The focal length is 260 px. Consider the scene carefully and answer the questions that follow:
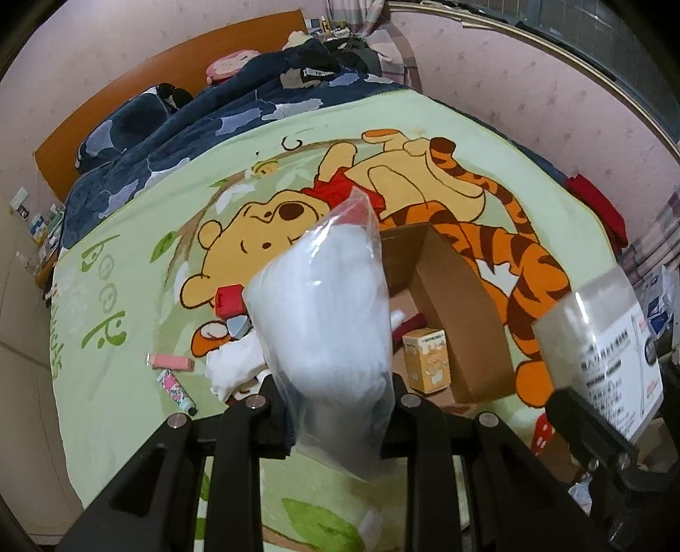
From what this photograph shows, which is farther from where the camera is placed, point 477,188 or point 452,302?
point 477,188

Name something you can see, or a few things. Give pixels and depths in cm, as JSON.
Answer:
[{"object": "floral tube", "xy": [174, 385], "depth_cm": 37.5}, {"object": "grey wedge", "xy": [236, 328], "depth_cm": 41.3}, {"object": "green cartoon blanket", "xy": [128, 297], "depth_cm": 47.9}, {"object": "red cube", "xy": [228, 300], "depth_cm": 42.2}, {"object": "open cardboard box", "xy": [459, 314], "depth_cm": 30.0}, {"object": "dark duvet", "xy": [213, 106], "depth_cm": 90.0}]

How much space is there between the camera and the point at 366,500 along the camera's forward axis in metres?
0.277

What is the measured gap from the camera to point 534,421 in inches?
11.51

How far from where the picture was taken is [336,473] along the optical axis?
306 millimetres

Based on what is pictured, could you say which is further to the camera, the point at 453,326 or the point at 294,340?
the point at 453,326

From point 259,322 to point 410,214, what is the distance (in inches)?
19.71

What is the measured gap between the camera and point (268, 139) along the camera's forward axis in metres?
0.704

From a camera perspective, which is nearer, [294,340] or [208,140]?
[294,340]

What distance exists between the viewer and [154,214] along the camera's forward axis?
605mm

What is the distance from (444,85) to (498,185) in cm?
103.9

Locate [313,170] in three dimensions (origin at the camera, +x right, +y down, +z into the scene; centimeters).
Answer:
(-4.8, -27.9, 60.4)

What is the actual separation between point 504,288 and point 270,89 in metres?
1.296

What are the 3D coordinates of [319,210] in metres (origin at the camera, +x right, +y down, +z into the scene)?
(-0.029, -0.153, 0.532)

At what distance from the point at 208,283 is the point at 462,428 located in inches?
19.90

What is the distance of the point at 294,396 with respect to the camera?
0.229 ft

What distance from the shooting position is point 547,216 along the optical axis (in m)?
0.499

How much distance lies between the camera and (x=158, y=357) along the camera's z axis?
392 millimetres
